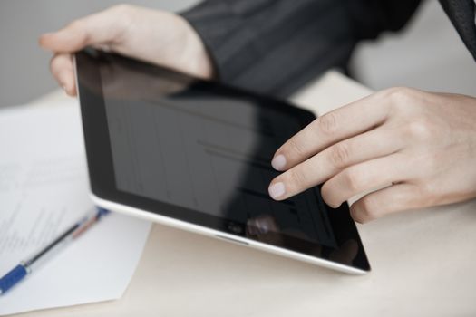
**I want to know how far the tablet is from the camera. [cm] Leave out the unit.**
50.1

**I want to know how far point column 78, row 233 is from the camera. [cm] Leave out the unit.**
52.5

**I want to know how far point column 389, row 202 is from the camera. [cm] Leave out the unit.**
48.1

